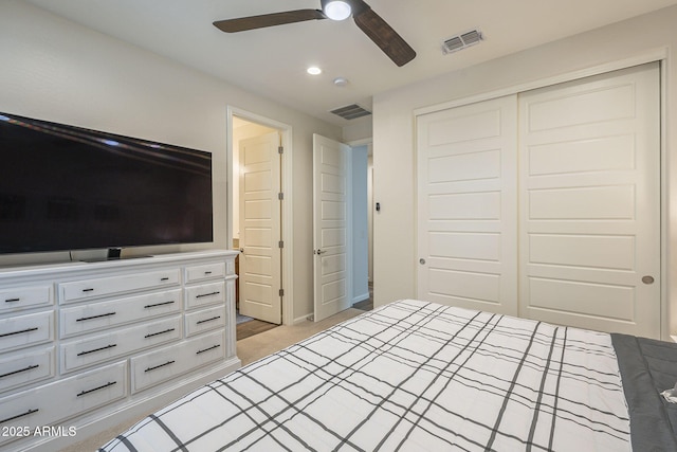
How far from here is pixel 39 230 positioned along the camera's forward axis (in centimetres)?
170

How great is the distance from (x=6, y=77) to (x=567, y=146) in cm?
391

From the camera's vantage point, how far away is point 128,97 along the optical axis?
227cm

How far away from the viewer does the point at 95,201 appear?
75.2 inches

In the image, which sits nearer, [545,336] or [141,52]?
[545,336]

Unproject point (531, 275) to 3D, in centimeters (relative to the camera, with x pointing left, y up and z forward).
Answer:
(-167, -43, 253)

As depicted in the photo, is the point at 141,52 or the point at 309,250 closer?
the point at 141,52

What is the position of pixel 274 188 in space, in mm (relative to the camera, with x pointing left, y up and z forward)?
(794, 459, 3635)

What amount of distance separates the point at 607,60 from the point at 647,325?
1962 mm

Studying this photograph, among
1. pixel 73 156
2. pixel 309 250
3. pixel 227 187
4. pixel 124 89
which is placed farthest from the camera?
pixel 309 250

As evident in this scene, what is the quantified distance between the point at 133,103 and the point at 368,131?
283cm

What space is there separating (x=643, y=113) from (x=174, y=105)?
12.0 feet

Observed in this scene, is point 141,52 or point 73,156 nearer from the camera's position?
point 73,156

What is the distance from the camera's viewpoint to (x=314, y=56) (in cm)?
253

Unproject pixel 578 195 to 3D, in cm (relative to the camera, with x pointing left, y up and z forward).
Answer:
(-190, 24, 232)

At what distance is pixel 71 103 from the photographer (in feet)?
6.61

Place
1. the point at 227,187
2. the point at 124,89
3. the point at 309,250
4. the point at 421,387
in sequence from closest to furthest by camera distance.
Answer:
the point at 421,387, the point at 124,89, the point at 227,187, the point at 309,250

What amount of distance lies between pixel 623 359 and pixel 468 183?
6.17 feet

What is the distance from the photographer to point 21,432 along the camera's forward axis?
1.53 m

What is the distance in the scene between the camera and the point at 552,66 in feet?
7.81

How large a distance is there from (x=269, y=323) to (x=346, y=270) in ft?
4.18

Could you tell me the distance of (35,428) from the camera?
62.0 inches

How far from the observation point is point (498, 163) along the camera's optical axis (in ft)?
8.68
